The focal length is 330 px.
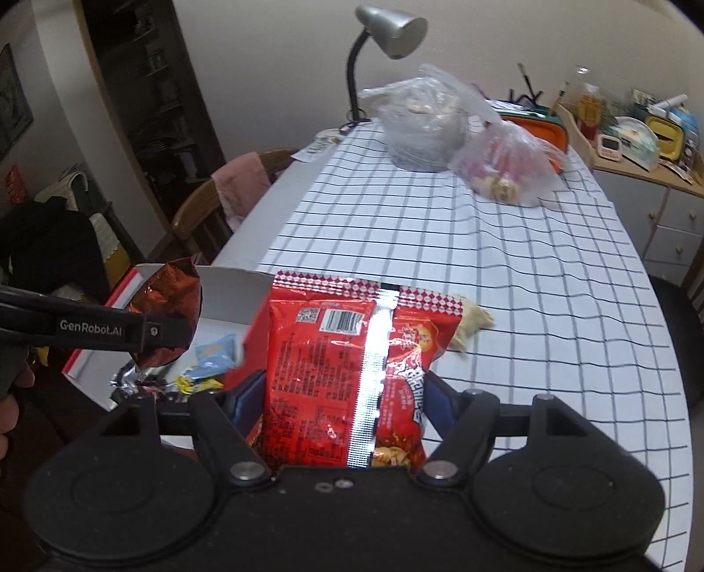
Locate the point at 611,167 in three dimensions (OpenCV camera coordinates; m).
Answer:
(0.676, -0.336, 0.576)

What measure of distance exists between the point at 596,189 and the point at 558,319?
42.8cm

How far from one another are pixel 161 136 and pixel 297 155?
3.008 m

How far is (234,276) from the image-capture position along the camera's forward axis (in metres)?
0.382

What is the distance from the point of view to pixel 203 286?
420mm

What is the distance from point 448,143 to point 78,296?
1.827 meters

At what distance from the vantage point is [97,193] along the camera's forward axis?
4.792ft

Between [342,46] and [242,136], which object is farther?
[242,136]

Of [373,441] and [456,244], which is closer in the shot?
[373,441]

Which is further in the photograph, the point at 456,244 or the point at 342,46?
the point at 342,46

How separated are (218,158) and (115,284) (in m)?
1.513

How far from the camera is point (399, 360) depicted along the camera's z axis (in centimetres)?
12.1

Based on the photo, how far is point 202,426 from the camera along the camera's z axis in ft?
0.235

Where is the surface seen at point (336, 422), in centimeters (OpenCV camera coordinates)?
(-0.3, 4.4, 11.2)

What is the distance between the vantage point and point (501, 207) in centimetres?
55.3

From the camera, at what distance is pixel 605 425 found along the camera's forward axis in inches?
10.38

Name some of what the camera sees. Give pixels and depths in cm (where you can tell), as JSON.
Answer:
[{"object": "box", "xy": [229, 295], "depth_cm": 41.8}, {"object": "cluttered sideboard", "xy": [638, 145]}, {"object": "red snack bag", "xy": [348, 374], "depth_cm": 11.9}, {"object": "brown bag", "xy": [170, 299], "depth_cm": 18.4}, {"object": "desk lamp", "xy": [393, 31], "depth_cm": 53.8}]

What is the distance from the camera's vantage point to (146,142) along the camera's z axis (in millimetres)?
2771
